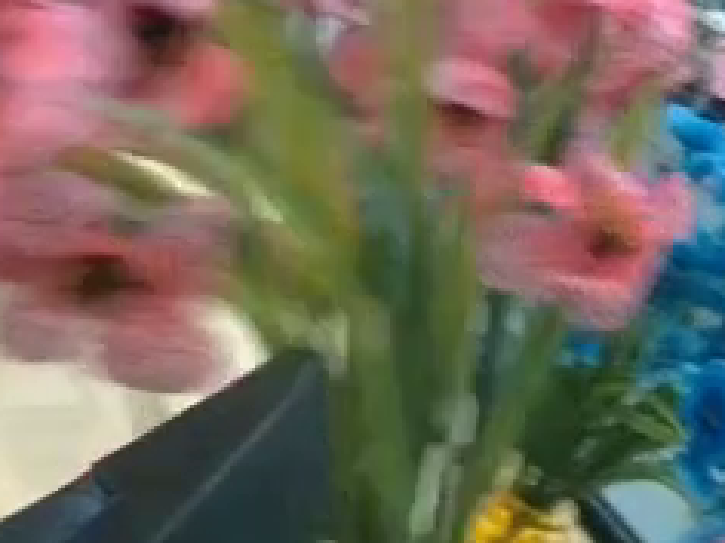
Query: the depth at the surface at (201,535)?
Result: 72 millimeters
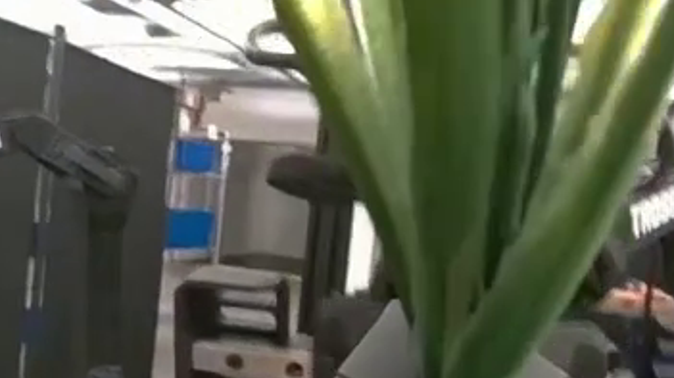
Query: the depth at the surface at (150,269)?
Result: 2972 millimeters
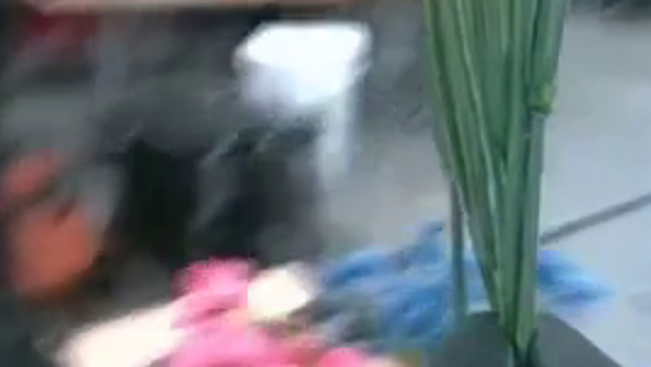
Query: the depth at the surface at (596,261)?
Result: 2886 millimeters
